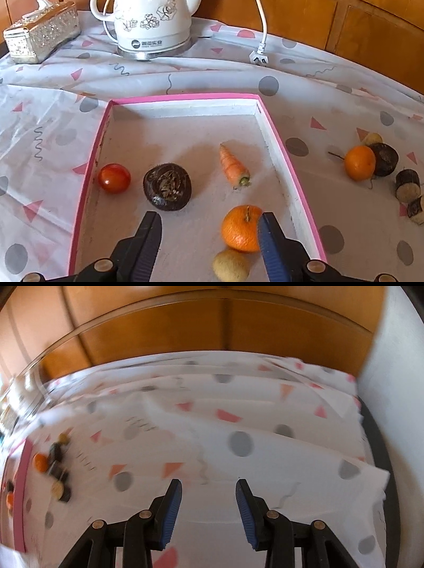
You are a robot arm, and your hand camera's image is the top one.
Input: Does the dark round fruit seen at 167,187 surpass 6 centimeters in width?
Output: Nope.
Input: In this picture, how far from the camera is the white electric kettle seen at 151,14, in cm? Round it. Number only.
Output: 37
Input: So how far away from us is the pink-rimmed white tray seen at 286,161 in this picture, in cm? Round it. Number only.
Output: 23
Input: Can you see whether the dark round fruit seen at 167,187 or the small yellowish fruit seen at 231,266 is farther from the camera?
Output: dark round fruit
